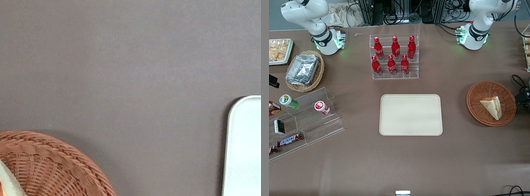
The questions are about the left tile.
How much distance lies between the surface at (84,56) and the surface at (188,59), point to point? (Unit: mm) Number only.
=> 146
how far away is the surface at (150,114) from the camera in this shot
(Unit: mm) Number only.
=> 569
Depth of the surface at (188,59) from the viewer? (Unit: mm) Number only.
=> 573
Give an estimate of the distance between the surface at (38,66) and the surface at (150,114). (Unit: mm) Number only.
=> 173
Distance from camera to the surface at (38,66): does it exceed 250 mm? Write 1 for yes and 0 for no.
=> 1
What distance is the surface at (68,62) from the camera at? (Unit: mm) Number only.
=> 544
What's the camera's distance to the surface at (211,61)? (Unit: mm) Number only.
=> 579
